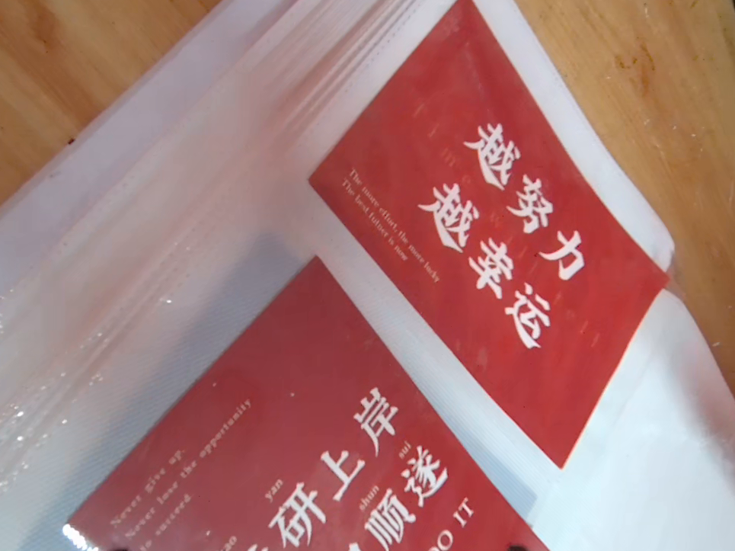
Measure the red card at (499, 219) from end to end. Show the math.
Actual size ≈ 14.9 cm
Edge pixels: (385, 85), (618, 360)
Apparent size = √((618 - 385)² + (360 - 85)²) = 360 px
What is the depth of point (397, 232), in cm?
18.2
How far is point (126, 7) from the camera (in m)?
0.15
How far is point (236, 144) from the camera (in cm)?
16.6
